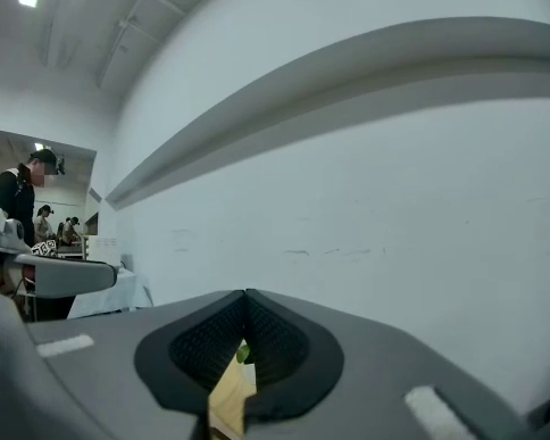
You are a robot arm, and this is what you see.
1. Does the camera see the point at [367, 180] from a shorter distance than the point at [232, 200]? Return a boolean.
true
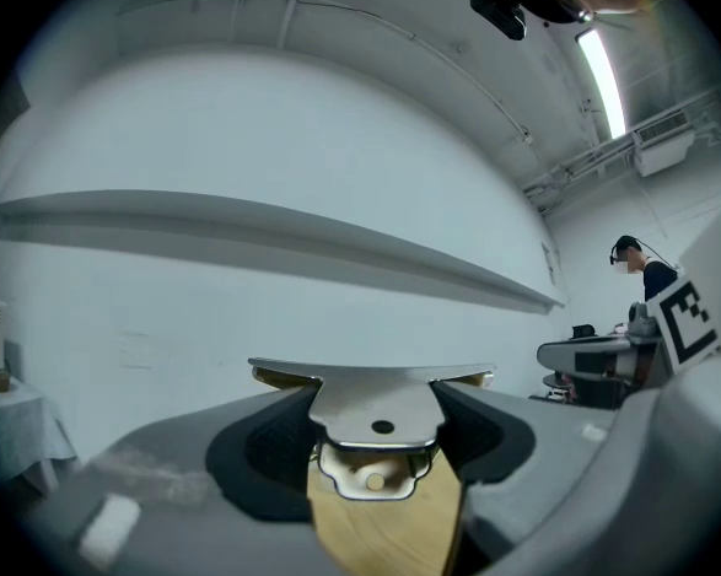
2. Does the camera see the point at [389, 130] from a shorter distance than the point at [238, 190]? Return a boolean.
false
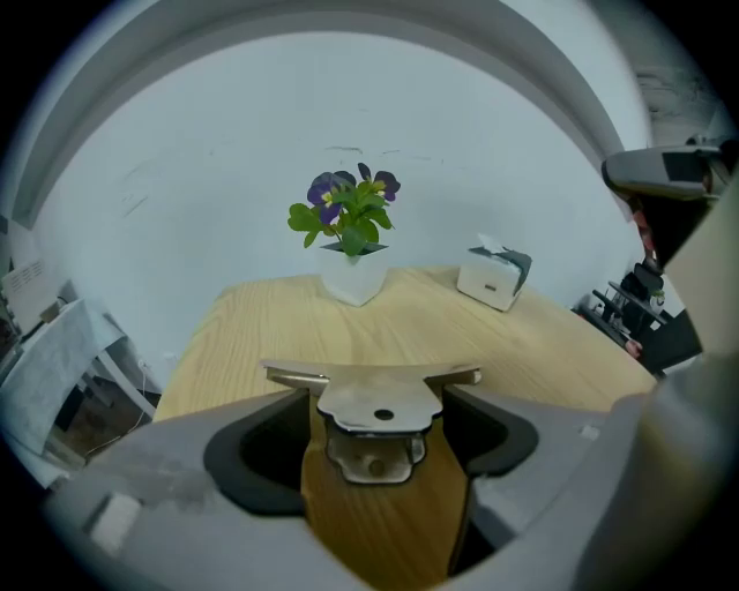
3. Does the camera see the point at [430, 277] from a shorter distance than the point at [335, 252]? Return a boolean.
false
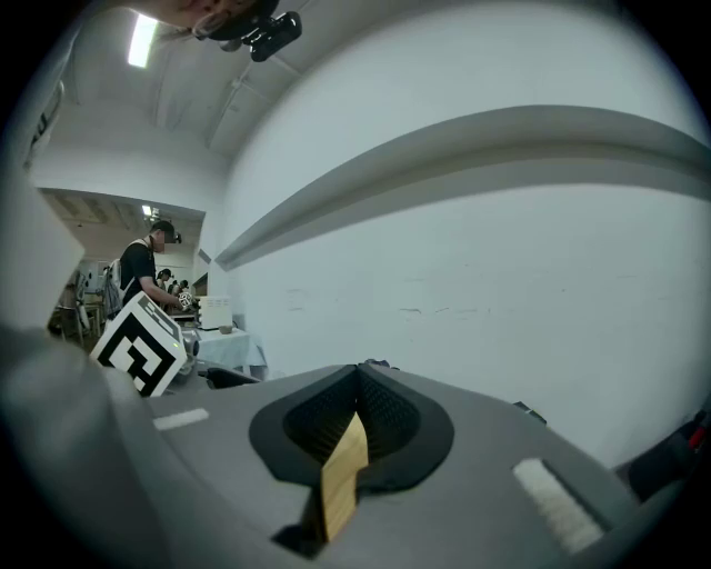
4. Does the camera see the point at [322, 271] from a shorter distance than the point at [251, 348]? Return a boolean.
true
